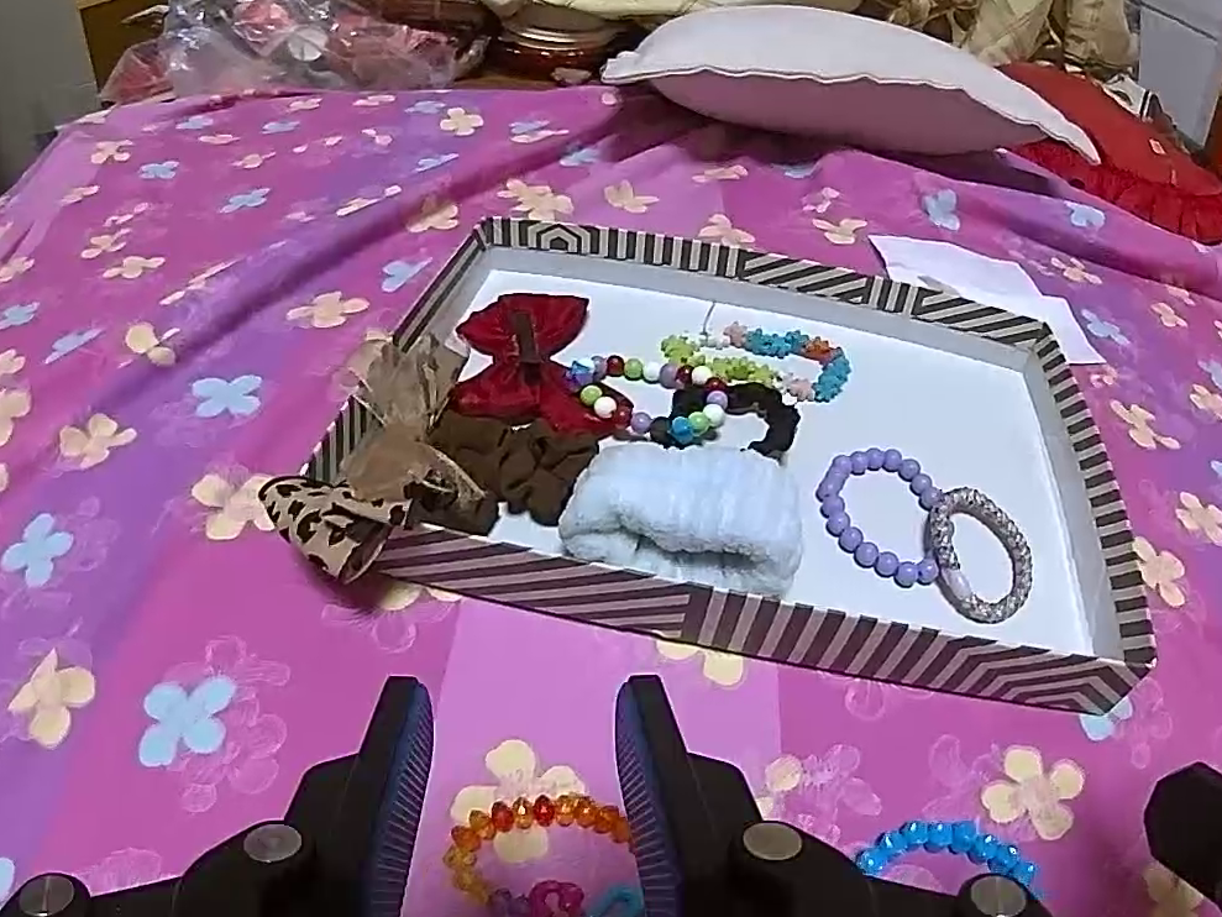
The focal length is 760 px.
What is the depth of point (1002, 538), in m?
0.284
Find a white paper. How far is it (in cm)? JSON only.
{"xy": [985, 281], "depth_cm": 42.8}
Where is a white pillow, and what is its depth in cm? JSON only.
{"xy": [837, 71], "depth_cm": 46.9}
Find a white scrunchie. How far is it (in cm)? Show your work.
Position in the image: (688, 515)
Endpoints: (574, 488), (803, 533)
Size in pixels = sqrt((803 - 574)^2 + (533 - 488)^2) = 233 px
True size: about 8.0 cm
Depth = focal length * true size / size in pixels = 760 * 8.0 / 233 = 26.1 cm
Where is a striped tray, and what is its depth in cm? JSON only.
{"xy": [725, 627], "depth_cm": 24.6}
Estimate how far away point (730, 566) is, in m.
0.252
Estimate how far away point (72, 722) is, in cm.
24.0
